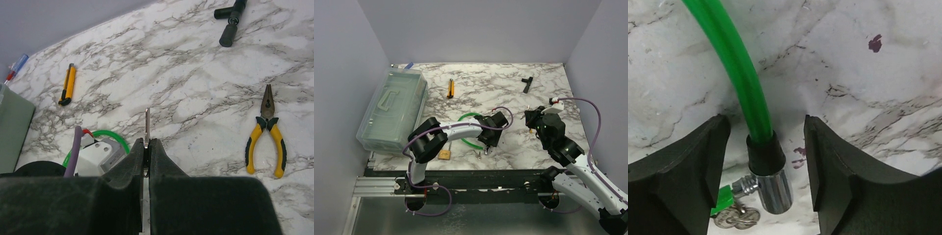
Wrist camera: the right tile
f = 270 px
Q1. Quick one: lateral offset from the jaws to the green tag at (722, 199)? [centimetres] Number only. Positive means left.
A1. +2.5

